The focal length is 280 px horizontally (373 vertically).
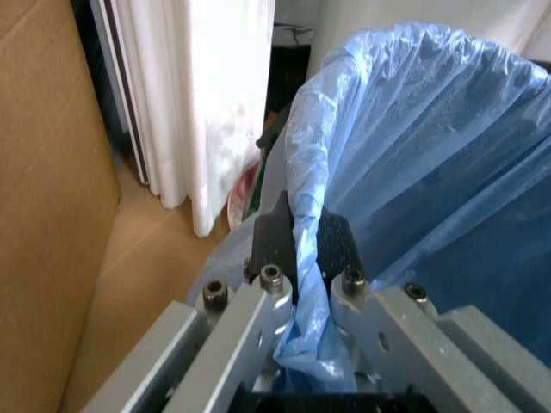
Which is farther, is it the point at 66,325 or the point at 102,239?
the point at 102,239

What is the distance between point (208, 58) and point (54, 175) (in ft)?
0.740

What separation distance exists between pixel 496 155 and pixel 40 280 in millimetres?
467

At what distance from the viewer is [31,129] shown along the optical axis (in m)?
0.307

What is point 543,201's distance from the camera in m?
0.185

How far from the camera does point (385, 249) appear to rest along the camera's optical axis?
23.8 cm

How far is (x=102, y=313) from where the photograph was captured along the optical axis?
1.504 ft

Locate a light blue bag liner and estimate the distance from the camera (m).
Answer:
(413, 156), 0.194 m

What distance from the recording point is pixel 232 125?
492 mm

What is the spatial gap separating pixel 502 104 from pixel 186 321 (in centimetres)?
20.2

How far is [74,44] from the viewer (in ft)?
1.225

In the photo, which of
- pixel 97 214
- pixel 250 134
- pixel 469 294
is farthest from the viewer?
pixel 250 134

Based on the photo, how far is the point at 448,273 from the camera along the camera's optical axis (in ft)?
0.745

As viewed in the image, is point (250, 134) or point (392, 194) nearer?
point (392, 194)

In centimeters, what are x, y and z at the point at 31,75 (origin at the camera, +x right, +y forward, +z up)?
(-26.7, 30.3, 11.0)

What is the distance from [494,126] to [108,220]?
21.81 inches

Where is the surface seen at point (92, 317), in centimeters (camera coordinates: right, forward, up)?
(-29.8, 45.3, -13.5)

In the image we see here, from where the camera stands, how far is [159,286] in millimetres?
495
